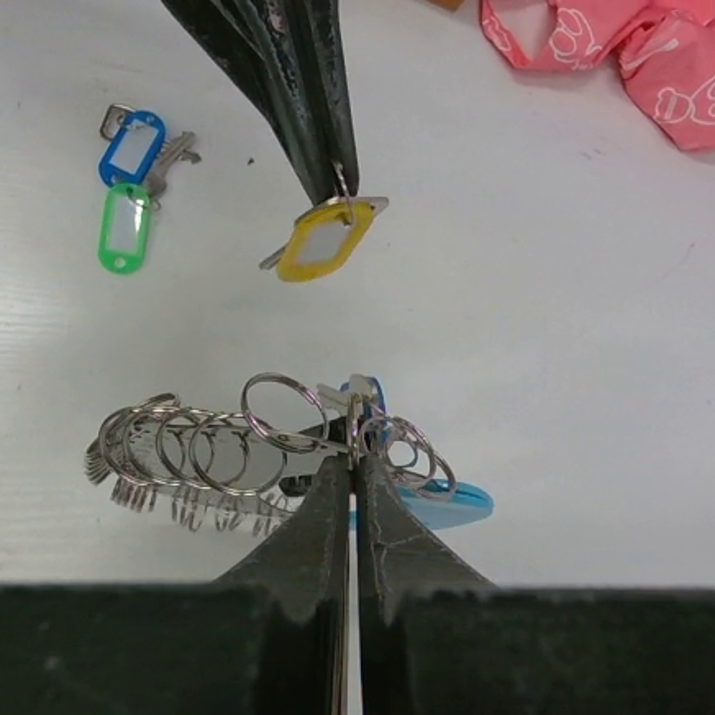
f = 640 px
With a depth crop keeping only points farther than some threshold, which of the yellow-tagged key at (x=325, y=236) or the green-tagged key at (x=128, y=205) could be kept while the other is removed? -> the green-tagged key
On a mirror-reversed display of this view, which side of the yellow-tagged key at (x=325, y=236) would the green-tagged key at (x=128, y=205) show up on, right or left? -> right
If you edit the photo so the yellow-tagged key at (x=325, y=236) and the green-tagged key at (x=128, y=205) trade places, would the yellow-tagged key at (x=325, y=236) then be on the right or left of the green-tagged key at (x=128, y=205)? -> left
